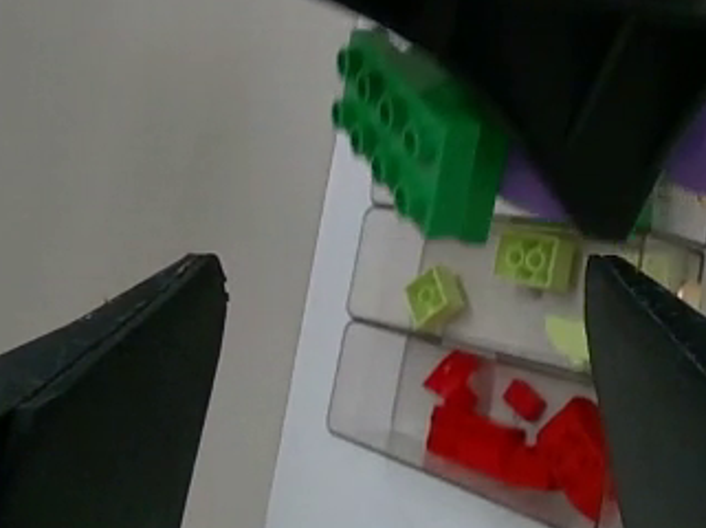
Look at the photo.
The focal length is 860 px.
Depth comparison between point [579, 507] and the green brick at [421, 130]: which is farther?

Point [579, 507].

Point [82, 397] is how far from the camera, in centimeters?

9.6 centimeters.

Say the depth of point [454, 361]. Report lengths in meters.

0.574 meters.

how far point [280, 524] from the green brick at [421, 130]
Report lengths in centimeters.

57.6 centimeters.

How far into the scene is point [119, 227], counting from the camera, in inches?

24.2 inches.

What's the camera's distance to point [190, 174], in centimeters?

64.5 centimeters.

